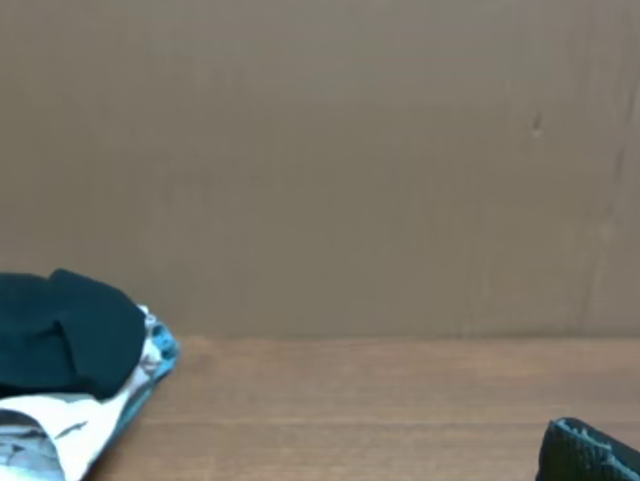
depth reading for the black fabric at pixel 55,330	44.9 centimeters.
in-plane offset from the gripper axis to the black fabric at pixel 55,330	16.0 centimeters left, 19.2 centimeters down.
